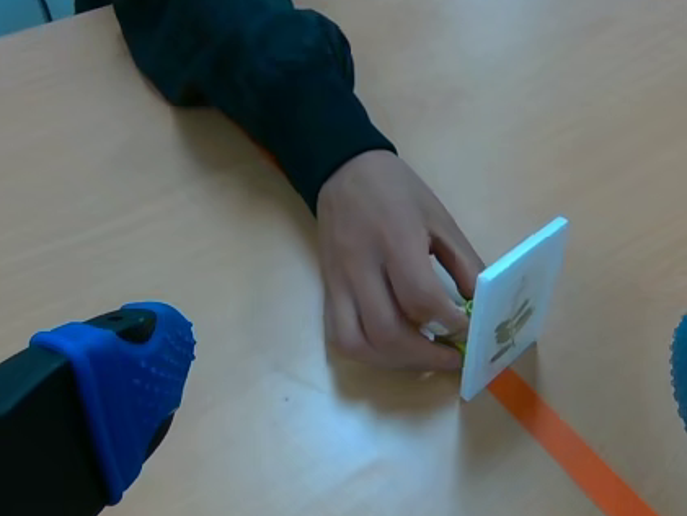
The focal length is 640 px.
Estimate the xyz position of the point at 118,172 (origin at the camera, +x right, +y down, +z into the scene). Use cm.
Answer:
(-14.9, -5.6, 44.0)

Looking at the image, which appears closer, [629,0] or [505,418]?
[505,418]

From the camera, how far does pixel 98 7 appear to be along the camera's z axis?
60.2 centimetres

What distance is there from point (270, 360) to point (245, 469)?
0.201 feet

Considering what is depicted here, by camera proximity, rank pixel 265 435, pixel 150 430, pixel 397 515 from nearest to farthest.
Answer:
pixel 150 430, pixel 397 515, pixel 265 435

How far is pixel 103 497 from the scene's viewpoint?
0.097m

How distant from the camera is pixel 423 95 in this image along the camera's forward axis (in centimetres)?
48.7

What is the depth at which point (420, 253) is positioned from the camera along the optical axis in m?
0.317

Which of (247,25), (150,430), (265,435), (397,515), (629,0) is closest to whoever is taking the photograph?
(150,430)

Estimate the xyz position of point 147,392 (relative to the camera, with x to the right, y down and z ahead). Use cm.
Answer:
(-3.1, 2.1, 10.1)

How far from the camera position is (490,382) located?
33.1 centimetres

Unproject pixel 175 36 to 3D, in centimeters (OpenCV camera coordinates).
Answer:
(-11.4, -15.0, 45.5)

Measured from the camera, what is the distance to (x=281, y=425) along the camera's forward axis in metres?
0.319

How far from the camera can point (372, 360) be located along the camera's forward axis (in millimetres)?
326

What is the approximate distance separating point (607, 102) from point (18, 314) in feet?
1.390

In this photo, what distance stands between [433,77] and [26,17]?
682 millimetres

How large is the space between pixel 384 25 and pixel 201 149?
0.660 ft

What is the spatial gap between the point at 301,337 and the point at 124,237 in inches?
5.23

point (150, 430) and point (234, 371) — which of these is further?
point (234, 371)

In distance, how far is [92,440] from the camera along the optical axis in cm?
9.2

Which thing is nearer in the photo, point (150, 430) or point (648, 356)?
point (150, 430)

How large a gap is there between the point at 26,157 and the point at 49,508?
41.9 centimetres

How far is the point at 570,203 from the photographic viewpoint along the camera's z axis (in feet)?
1.353
